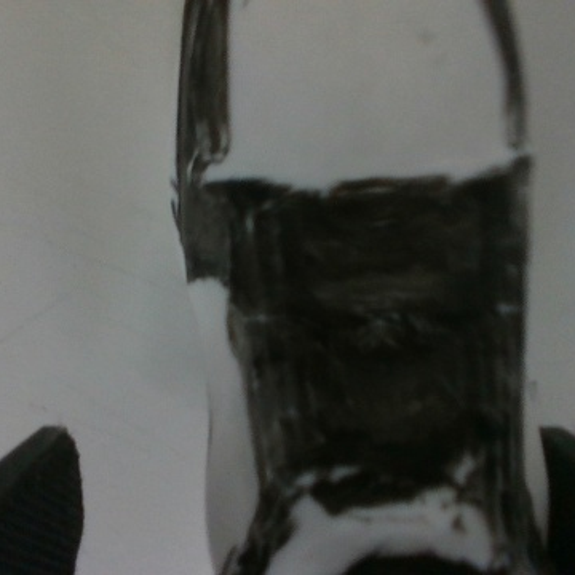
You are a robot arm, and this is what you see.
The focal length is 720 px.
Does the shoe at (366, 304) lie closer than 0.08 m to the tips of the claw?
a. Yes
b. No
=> a
